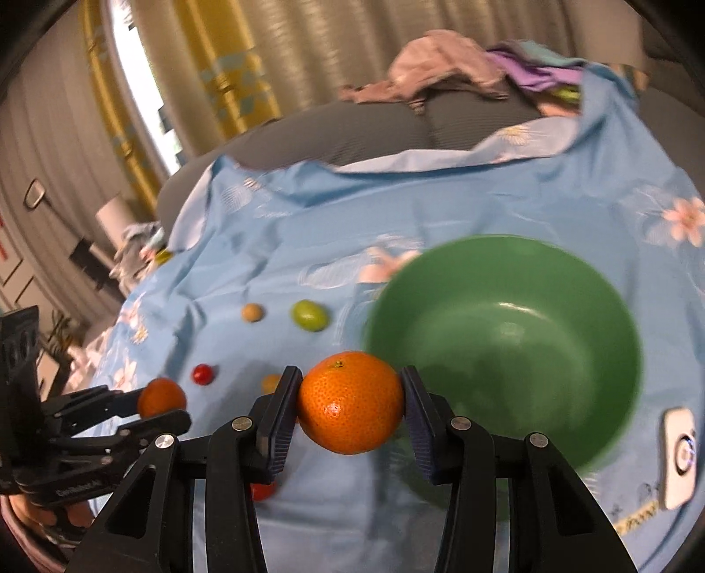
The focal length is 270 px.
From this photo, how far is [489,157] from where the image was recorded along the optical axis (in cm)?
41.2

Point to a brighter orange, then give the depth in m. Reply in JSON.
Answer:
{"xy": [351, 388], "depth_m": 0.093}

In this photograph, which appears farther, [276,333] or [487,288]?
[276,333]

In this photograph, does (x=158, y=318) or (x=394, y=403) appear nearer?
(x=394, y=403)

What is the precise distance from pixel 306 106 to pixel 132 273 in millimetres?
802

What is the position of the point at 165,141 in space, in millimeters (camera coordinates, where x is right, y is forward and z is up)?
(-807, 822, 699)

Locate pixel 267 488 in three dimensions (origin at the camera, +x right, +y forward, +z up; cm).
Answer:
(-6.6, 17.0, -14.6)

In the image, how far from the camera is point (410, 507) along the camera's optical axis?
0.147 meters

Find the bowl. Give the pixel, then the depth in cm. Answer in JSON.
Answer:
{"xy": [573, 308], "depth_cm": 17.8}

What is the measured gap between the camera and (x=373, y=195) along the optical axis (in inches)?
19.85

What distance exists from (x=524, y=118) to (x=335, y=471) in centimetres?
66.6

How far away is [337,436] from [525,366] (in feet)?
0.615

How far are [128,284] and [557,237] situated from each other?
1.006 metres

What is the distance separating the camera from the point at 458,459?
0.064 meters

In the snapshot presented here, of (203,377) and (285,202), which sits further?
(285,202)

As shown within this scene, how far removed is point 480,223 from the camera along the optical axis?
32.3 centimetres

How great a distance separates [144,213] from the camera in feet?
3.241

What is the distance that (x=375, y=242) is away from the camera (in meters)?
0.377

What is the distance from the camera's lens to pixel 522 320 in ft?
0.715
